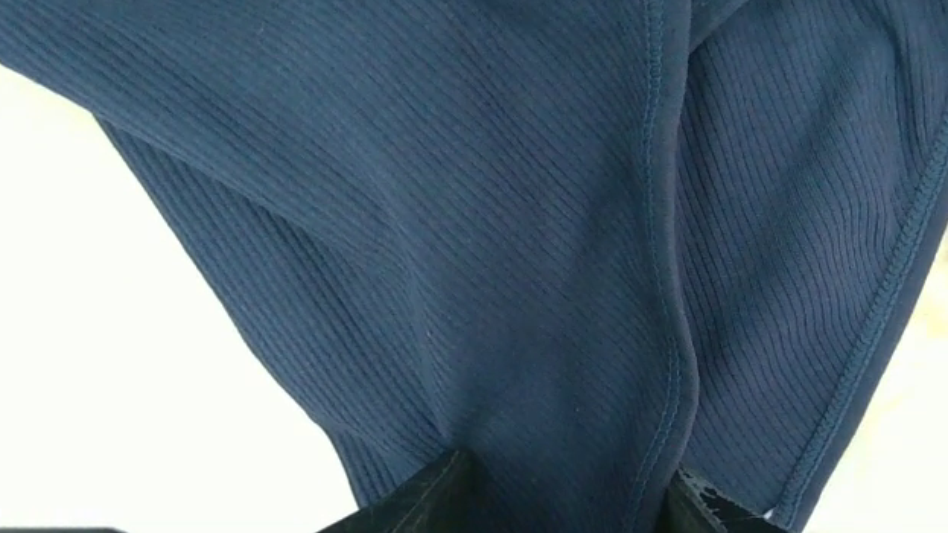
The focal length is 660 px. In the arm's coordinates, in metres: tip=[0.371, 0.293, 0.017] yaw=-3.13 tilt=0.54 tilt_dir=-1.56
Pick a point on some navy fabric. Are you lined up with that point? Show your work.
Navy fabric: at (547, 163)
Spot straight below the gripper: (550, 460)
Gap right in the image ≈ 0.000 m
Gap up in the image ≈ 0.064 m
Image right, in the arm's axes = (cos(yaw), sin(yaw)) = (cos(-3.13), sin(-3.13)) = (-1.000, -0.012)
Image up, in the arm's axes = (-sin(yaw), cos(yaw)) = (0.012, -1.000)
Move = gap right × image right + gap up × image up = 0.000 × (-1.000, -0.012) + 0.064 × (0.012, -1.000) = (0.001, -0.064) m
Target = tip + move = (0.371, 0.293) + (0.001, -0.064) = (0.372, 0.229) m
Distance to move = √(0.001² + (-0.064)²) = 0.064 m
Lined up (within 0.02 m)? 0.064 ≥ 0.02, so no
